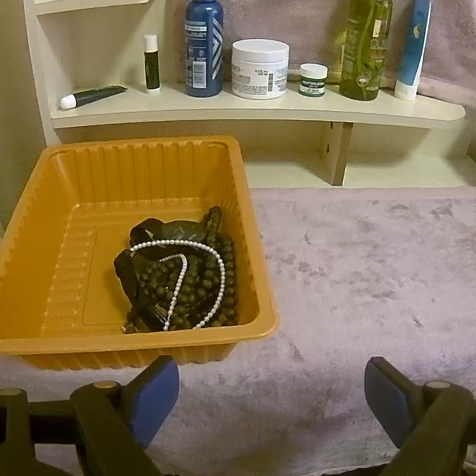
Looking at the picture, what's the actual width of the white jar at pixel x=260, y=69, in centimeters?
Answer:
6.1 cm
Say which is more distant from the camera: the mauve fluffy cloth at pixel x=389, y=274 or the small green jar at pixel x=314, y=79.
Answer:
the small green jar
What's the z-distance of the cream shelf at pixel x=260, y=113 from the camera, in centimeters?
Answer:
44.1 cm
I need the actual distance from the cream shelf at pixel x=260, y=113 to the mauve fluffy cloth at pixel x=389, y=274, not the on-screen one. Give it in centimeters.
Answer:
21.2 cm
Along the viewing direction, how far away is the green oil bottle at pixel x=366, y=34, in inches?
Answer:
16.6 in
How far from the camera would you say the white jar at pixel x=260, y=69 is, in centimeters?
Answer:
43.0 cm
